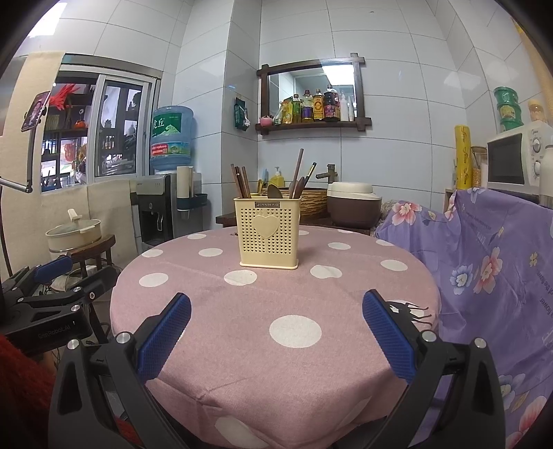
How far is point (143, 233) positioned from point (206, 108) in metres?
0.861

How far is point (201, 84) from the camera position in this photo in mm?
1055

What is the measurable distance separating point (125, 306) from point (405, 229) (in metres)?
0.879

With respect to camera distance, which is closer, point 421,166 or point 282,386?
point 282,386

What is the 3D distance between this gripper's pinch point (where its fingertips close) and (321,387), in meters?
0.132

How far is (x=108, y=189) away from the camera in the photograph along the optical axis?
0.917 m

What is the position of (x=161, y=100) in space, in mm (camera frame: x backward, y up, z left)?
(-1114, 928, 811)

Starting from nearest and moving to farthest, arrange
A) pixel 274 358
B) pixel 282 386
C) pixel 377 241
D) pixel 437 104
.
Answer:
pixel 282 386
pixel 274 358
pixel 377 241
pixel 437 104

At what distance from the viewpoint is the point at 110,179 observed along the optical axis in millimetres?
947

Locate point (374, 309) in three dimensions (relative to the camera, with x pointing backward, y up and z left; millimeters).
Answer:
(-94, -39, -49)

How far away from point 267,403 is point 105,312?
116.0cm

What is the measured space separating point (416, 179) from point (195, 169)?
4.442 feet

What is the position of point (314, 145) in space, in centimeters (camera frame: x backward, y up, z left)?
(-127.2, 56.0, -24.0)

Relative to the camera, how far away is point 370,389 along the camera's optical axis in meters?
0.164

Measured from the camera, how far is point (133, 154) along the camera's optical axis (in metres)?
1.086

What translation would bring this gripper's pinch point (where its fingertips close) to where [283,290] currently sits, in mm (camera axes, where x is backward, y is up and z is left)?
(-244, -68, -10)

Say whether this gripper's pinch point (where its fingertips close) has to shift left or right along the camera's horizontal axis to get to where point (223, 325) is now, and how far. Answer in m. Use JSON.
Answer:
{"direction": "left", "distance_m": 0.077}

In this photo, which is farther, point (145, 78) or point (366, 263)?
point (145, 78)

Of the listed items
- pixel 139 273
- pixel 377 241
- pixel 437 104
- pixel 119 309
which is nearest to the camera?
pixel 119 309

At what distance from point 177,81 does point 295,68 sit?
86.4 centimetres

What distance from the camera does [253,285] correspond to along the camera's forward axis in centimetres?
38.9

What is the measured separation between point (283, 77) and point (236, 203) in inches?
52.37

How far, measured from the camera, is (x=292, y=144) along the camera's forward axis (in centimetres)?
132.9

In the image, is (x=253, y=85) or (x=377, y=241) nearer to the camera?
(x=377, y=241)

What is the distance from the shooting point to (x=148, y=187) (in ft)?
3.309

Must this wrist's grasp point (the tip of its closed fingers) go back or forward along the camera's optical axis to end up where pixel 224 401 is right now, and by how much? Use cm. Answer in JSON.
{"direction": "forward", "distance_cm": 2.2}

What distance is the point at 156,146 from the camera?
3.214ft
